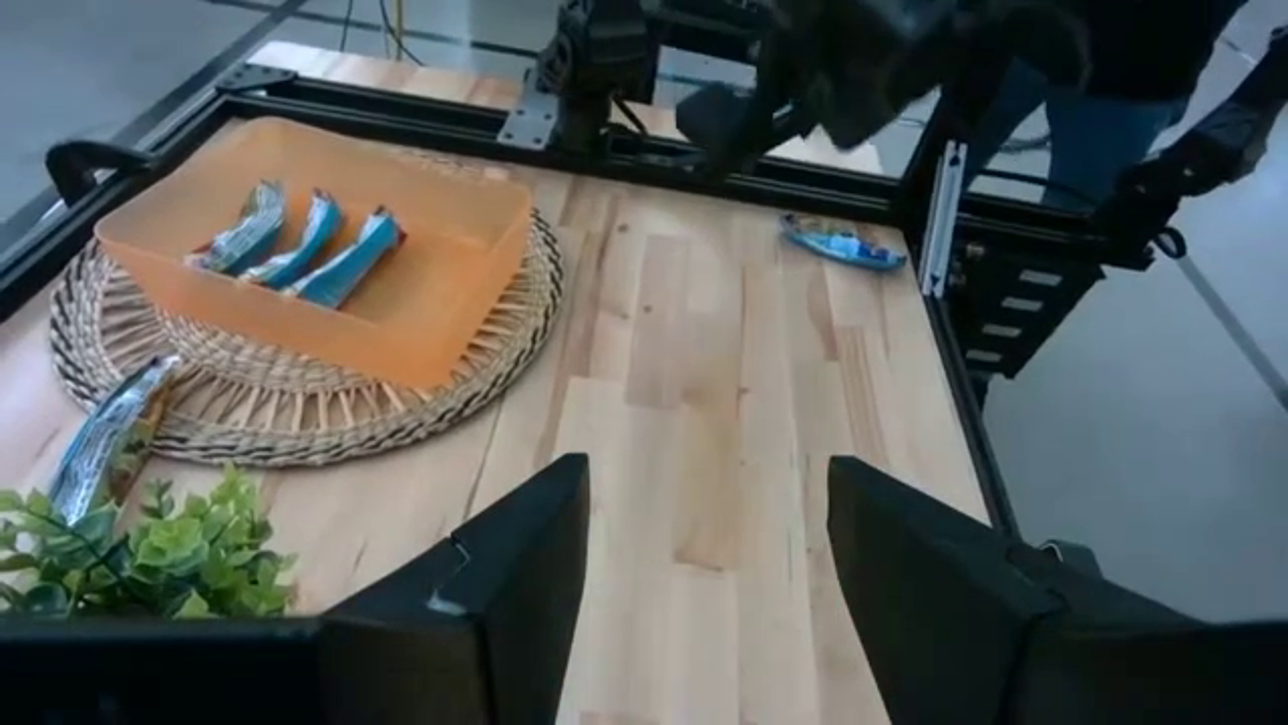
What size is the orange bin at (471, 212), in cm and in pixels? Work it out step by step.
Actual size ~ 26.6 cm
Edge pixels: (139, 195), (498, 295)
Apparent size = sqrt((498 - 139)**2 + (295 - 195)**2) = 373 px
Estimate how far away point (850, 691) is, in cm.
37.7
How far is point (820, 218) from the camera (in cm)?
70.1
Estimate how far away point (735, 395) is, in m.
0.516
